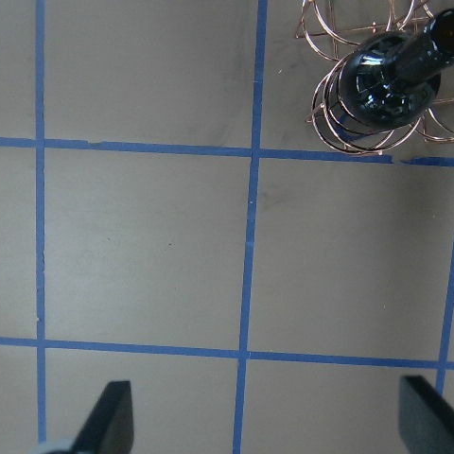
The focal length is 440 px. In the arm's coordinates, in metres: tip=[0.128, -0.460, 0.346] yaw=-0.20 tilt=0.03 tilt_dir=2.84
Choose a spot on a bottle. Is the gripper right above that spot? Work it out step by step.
Bottle: at (389, 82)
Where the gripper would land: (250, 250)
Offset right in the image ≈ 0.097 m
Offset up in the image ≈ 0.143 m
Image right, in the arm's axes = (cos(yaw), sin(yaw)) = (cos(-0.20), sin(-0.20)) = (0.980, -0.199)
Image up, in the arm's axes = (-sin(yaw), cos(yaw)) = (0.199, 0.980)
Move = offset right * image right + offset up * image up = 0.097 * (0.980, -0.199) + 0.143 * (0.199, 0.980) = (0.124, 0.121) m
New position = tip + move = (0.128, -0.460) + (0.124, 0.121) = (0.252, -0.339) m
Length of the move = sqrt(0.124^2 + 0.121^2) = 0.173 m
Lined up (within 0.02 m)? 0.173 >= 0.02, so no
